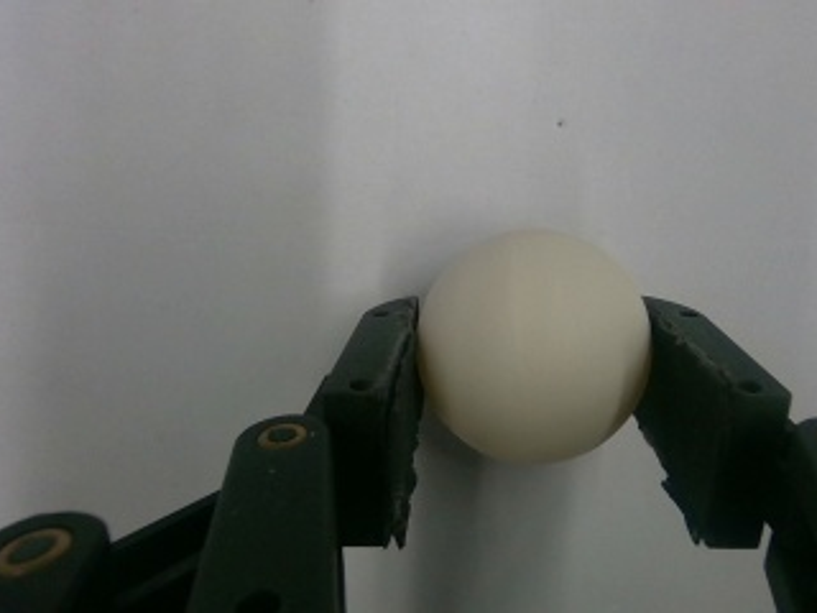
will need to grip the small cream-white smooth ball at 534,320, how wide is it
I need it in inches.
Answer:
Side to side, the width of the small cream-white smooth ball at 534,320 is about 1.4 inches.
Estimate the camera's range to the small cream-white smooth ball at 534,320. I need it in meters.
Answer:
The depth of the small cream-white smooth ball at 534,320 is 0.077 meters.
